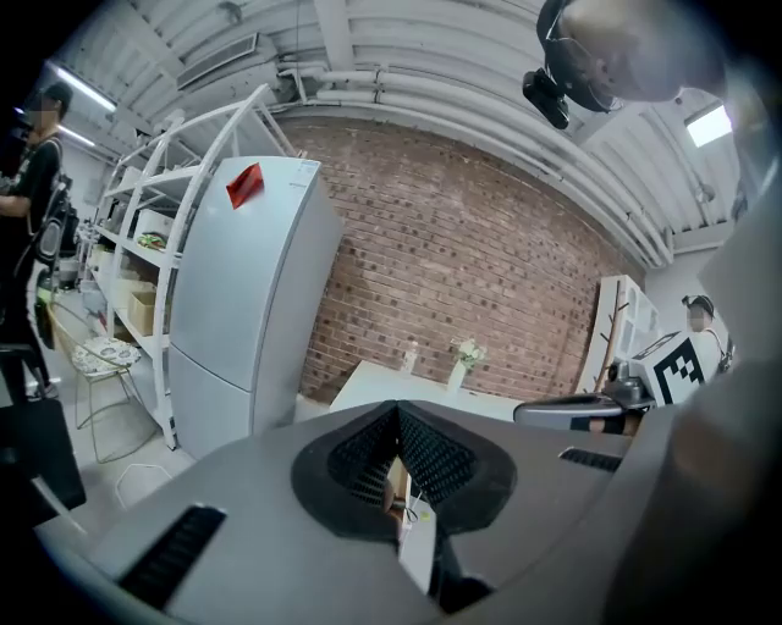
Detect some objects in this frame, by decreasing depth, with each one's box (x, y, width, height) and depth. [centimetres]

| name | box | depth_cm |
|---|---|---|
| white bottle | [401, 341, 17, 34] | 100.8 |
| white flower vase | [447, 360, 21, 34] | 98.2 |

